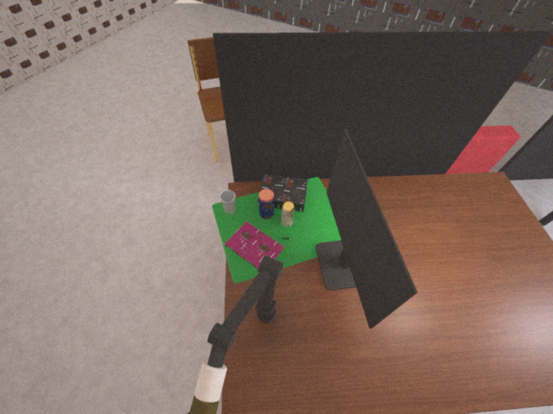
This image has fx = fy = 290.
how far away is the monitor @ x=362, y=242 from the camera in this shot
In cm, please.
95
how far away is the box @ x=286, y=190 from the camera in this shot
In cm, please.
140
how far away is point x=318, y=183 from the camera in this shot
In cm, please.
151
